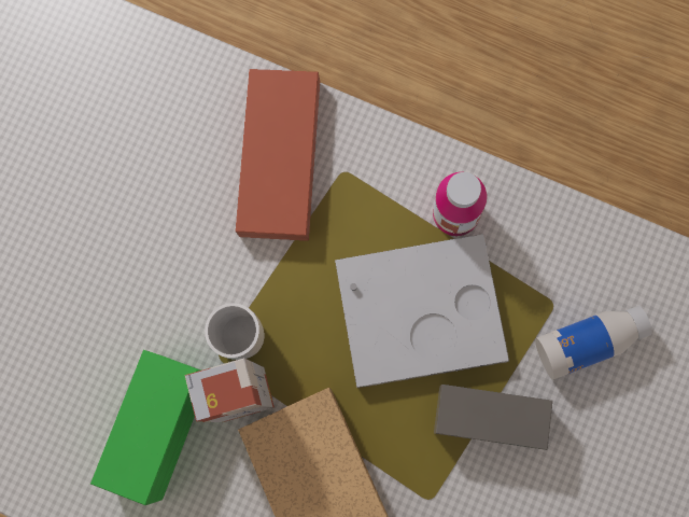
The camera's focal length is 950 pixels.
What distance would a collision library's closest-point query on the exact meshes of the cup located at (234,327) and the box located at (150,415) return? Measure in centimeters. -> 2
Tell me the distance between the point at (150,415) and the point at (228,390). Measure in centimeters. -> 11
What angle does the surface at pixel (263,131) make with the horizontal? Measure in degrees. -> 0
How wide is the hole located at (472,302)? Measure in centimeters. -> 3
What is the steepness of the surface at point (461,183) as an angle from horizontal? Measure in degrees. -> 0
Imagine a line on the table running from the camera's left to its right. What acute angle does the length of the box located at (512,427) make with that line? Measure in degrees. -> 8
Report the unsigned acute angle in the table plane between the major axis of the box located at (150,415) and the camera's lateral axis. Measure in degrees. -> 70
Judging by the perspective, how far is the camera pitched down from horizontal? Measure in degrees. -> 80
